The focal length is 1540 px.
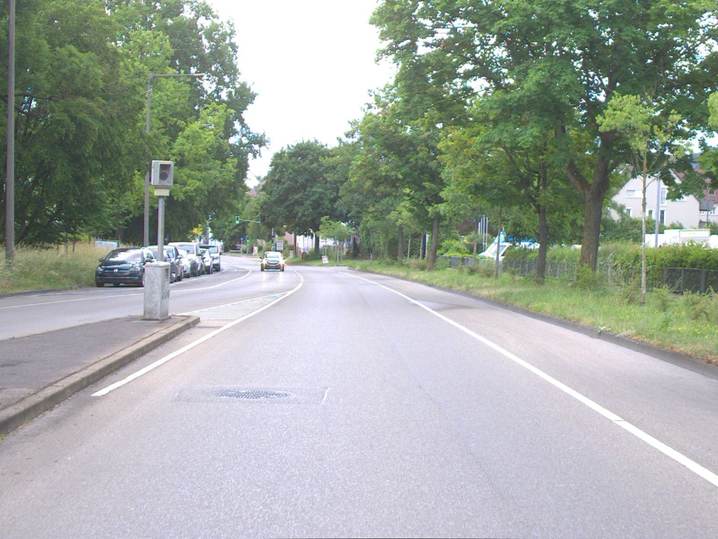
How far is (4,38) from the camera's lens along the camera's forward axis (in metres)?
49.7

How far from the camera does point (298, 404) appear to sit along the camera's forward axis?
1445cm

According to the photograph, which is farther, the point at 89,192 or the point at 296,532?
the point at 89,192

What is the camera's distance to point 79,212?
7016 cm

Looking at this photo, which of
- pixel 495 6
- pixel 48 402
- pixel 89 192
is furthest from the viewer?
pixel 89 192

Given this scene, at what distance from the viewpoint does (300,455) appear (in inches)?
437

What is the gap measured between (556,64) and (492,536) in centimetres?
3044

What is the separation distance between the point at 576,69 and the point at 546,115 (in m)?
1.55

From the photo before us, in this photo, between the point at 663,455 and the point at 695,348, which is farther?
the point at 695,348

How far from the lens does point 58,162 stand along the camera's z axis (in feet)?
223

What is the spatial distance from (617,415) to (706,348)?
655 cm

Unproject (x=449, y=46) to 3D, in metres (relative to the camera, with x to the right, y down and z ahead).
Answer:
(2.44, -5.99, 41.57)

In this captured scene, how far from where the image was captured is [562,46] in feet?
148

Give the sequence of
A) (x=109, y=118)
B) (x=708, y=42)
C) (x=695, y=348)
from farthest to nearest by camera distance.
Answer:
(x=109, y=118) > (x=708, y=42) > (x=695, y=348)

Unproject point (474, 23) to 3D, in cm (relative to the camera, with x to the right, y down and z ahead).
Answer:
(325, -692, 4339)

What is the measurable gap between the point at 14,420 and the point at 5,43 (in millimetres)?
42817

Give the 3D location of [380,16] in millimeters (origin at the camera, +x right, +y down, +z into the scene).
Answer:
(593, -7034, 43026)

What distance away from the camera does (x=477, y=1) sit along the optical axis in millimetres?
39293

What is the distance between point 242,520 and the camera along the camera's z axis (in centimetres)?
857

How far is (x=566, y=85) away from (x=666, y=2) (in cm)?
312

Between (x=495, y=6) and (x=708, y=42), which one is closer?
(x=708, y=42)

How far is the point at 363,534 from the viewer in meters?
8.05

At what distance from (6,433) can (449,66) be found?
33.8 meters
